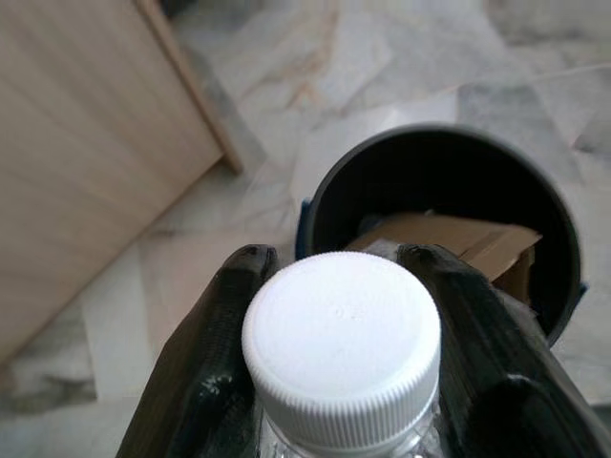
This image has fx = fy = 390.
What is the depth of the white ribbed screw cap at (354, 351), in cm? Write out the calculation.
Real span ≈ 2.9 cm
Opposite edges: (245, 358), (439, 347)
Apparent span = √((439 - 245)² + (358 - 347)²) = 194 px
Depth = focal length × real span / apparent span = 390 × 2.9 / 194 = 5.8 cm
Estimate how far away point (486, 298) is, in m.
0.065
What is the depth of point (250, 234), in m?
0.745
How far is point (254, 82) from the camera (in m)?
0.802
